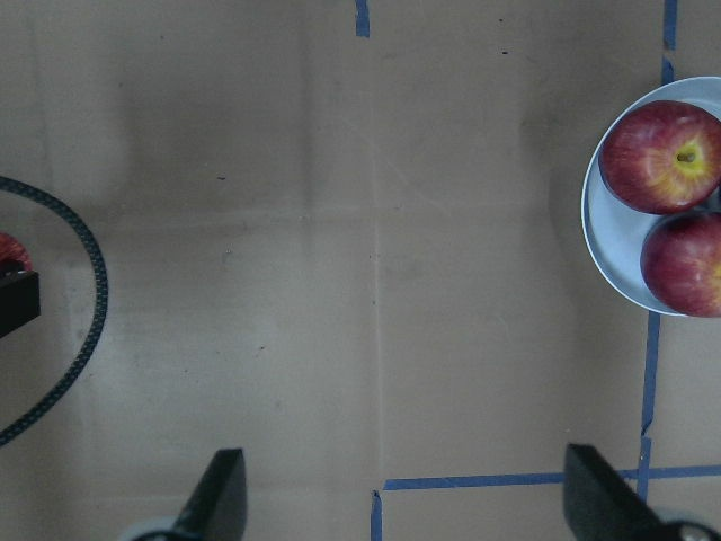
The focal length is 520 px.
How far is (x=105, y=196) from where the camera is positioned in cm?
41.4

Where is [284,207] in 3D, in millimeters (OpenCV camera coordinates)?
(-62, -51, 418)

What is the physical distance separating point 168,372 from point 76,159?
0.610 feet

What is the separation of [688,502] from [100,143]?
1.930ft

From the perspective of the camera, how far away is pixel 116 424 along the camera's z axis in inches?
17.60

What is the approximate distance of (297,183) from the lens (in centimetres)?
41.4

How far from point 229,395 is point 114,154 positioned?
215mm

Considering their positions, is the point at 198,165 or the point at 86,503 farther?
the point at 86,503

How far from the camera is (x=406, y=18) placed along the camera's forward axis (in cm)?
39.4

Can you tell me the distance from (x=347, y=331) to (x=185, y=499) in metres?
0.210

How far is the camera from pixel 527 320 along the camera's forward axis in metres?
0.437

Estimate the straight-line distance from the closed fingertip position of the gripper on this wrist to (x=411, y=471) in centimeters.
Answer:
32.2

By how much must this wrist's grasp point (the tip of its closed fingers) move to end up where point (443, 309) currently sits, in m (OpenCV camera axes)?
(0.055, -0.027, 0.274)

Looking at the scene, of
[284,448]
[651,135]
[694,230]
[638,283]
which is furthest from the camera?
[284,448]

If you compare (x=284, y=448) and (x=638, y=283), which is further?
(x=284, y=448)

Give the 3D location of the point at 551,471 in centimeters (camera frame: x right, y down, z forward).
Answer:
(16.7, 17.6, 46.1)

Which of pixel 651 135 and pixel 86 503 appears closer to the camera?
pixel 651 135

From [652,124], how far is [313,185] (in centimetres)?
24.4

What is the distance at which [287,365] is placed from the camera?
1.446 feet

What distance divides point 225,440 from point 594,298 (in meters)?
0.334

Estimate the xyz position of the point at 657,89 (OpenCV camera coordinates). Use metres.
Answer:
(0.219, -0.136, 0.387)

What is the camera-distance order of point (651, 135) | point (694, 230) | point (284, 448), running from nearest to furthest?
point (651, 135) → point (694, 230) → point (284, 448)

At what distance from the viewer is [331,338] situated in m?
0.437

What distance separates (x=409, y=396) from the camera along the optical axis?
0.447 m

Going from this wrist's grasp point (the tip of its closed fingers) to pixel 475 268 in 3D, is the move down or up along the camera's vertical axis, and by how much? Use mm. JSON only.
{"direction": "up", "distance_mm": 61}

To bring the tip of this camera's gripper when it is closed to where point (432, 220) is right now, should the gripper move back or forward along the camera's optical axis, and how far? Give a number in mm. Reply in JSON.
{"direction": "forward", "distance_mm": 261}

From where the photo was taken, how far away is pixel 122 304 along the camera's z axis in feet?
1.408
